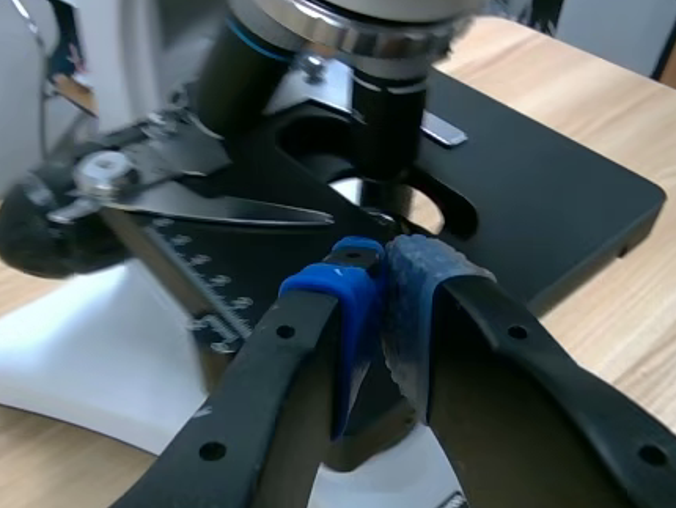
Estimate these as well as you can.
(1) Along the viewing direction, how far away is the point at (478, 378) in cm? Return JSON.
Solution: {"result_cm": 9.7}
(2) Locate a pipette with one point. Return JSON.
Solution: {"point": null}
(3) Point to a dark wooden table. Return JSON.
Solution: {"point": null}
(4) Give me the range from the camera to the objective lens located at (393, 126). Report lengths in cm. Return JSON.
Solution: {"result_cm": 17.6}
